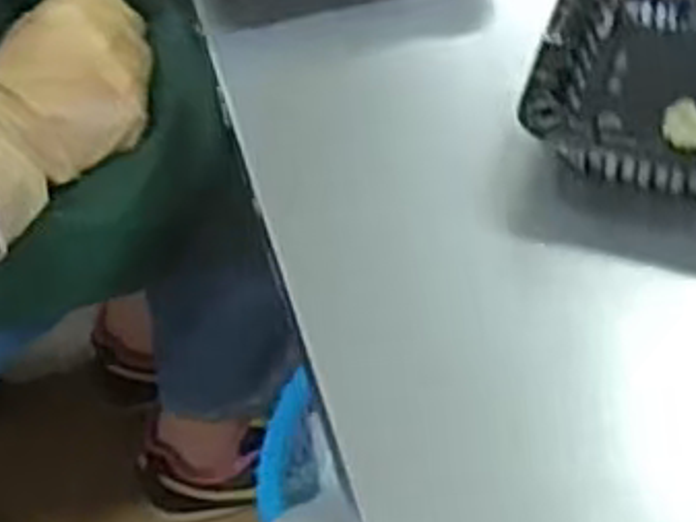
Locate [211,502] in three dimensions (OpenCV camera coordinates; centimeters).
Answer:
(-10.7, 19.1, 105.5)

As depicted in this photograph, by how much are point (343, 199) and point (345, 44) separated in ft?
0.373

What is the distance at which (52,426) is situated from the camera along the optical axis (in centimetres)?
106.9

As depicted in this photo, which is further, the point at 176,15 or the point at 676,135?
the point at 176,15

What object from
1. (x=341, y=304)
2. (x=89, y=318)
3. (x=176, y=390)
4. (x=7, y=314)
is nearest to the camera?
(x=341, y=304)

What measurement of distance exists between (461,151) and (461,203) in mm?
36

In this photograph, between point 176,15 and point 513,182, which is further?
point 176,15

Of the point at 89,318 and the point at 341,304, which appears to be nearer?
the point at 341,304

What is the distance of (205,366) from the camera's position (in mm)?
968

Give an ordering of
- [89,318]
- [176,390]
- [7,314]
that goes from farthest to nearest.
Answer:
1. [89,318]
2. [176,390]
3. [7,314]

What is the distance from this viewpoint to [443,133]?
26.42 inches

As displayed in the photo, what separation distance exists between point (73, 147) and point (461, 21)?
22.0 centimetres

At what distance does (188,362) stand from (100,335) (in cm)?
15.8

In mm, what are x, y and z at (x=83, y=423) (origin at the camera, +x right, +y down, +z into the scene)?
(-211, 131, 1074)

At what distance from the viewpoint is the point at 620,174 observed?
0.618 meters

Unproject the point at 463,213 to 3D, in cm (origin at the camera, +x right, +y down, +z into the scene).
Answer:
(5.6, -2.3, 63.1)

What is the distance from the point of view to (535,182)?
24.62 inches

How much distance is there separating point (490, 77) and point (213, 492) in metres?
0.486

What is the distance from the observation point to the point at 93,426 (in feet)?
3.527

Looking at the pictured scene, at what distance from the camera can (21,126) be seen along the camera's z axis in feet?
2.181

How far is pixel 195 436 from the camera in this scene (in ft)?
3.370

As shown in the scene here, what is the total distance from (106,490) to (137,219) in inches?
15.67

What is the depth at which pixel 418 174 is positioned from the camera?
2.134 feet
